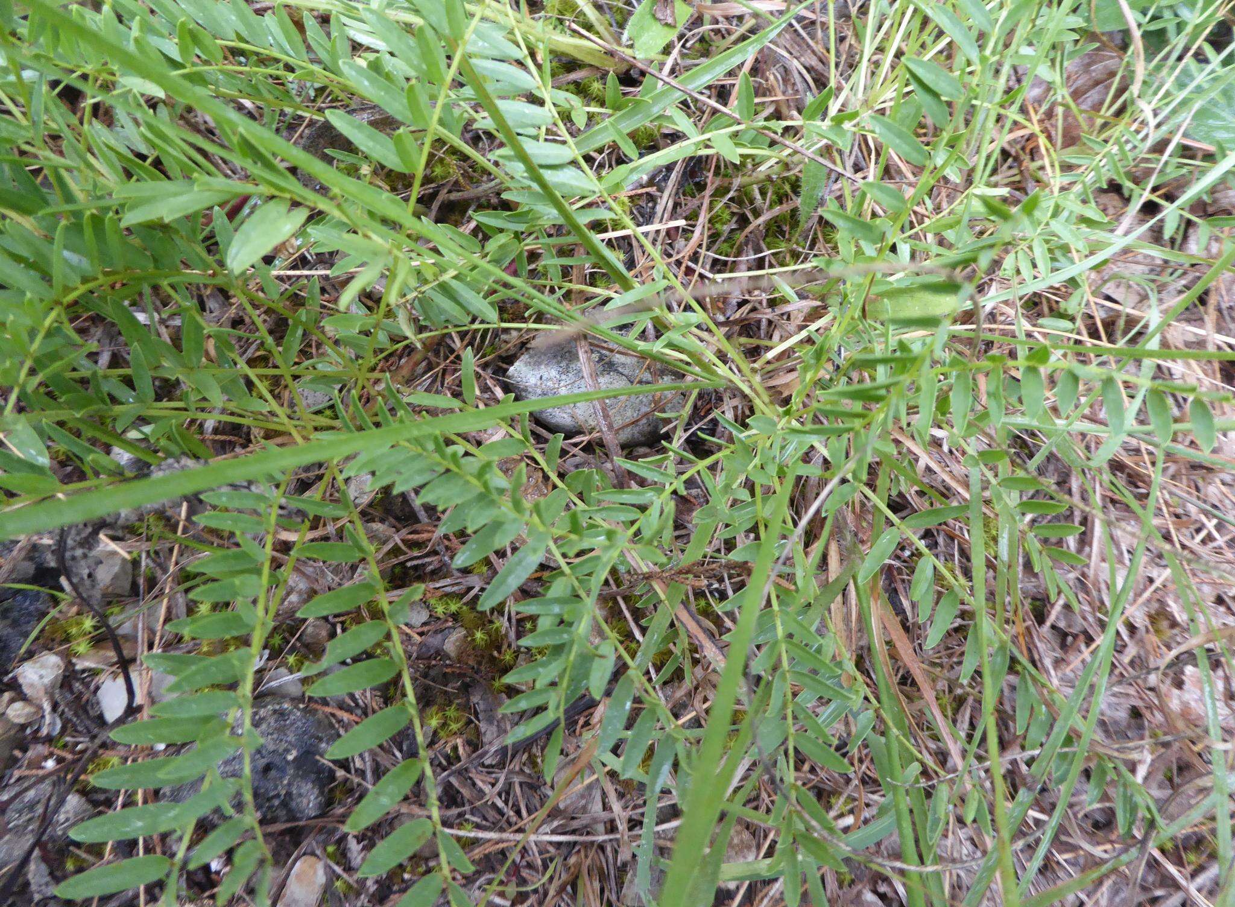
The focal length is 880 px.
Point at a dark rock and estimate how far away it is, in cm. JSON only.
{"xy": [283, 763], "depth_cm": 28.6}
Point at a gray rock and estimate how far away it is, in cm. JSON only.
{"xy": [609, 374], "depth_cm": 33.6}
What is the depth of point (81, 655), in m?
0.304
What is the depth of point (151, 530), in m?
0.309
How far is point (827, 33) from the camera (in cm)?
35.8
